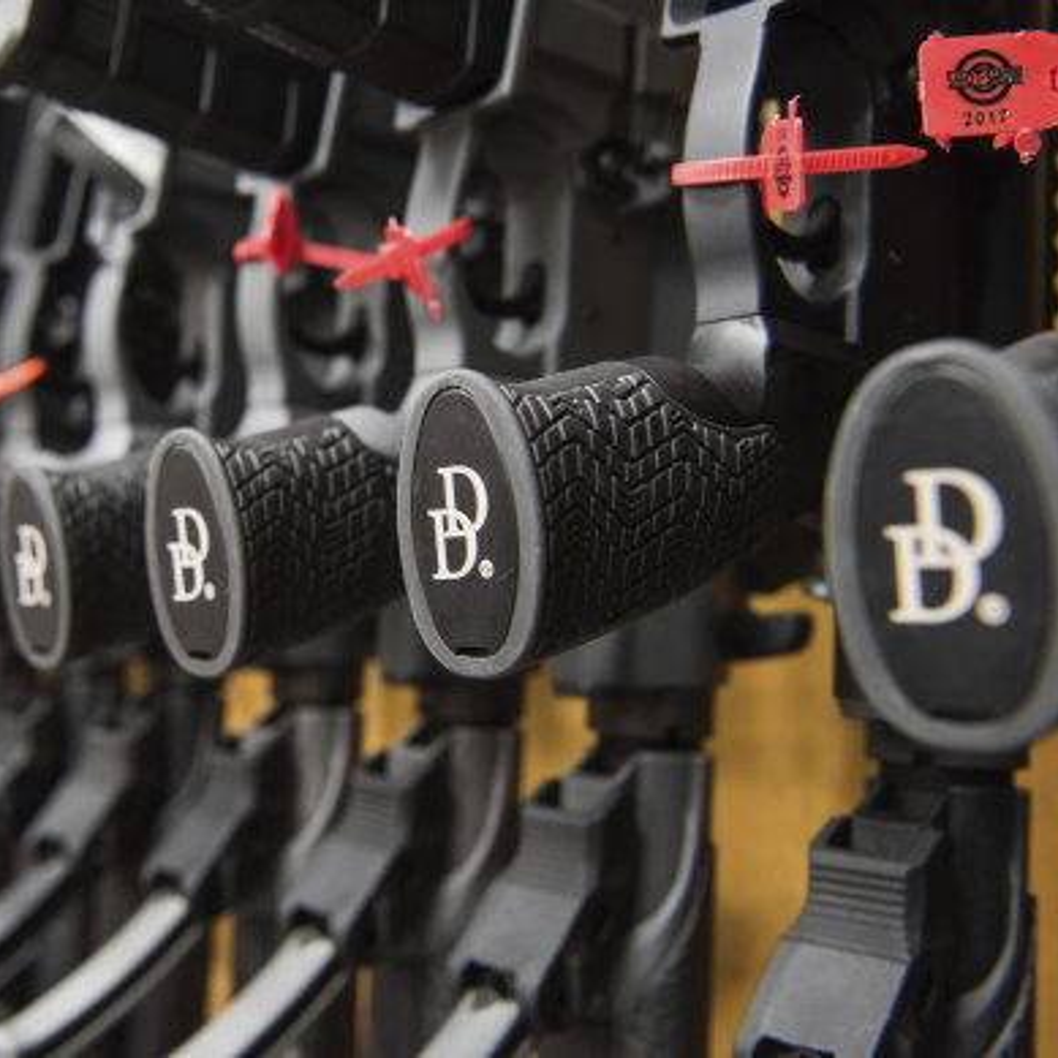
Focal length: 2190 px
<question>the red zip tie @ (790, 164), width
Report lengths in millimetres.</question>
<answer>20</answer>
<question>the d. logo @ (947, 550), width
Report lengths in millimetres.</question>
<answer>16</answer>
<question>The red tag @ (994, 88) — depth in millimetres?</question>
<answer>397</answer>
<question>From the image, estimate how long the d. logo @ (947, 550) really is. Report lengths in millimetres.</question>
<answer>24</answer>
